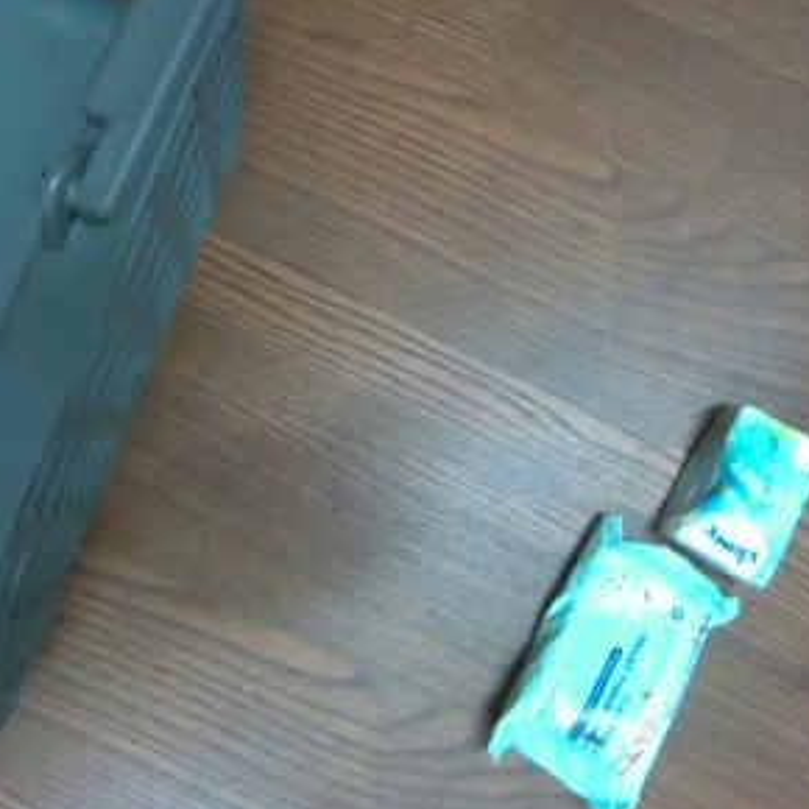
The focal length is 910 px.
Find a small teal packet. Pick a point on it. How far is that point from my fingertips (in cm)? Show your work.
Where the fingertips would meet: pixel (395, 686), depth ≈ 9.5 cm
Small teal packet: pixel (637, 609), depth ≈ 42.7 cm
Ahead = object depth − fingertip depth = 42.7 − 9.5 = 33.2 cm
Right of the fingertips ≈ 11.1 cm
Down from the fingertips ≈ 8.1 cm
Distance = √(ahead² + right² + down²) = √(33.2² + 11.1² + 8.1²) = 35.9 cm
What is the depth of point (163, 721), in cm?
42.7
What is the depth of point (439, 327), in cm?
45.4
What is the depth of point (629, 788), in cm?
41.5
